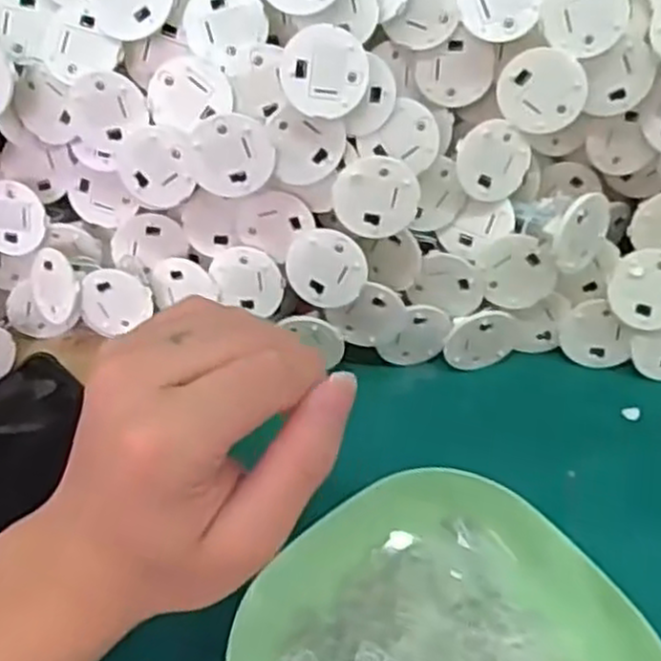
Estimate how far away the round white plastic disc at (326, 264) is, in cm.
36.1
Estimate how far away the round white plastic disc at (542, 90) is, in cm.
35.0
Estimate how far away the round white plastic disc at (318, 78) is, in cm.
32.4
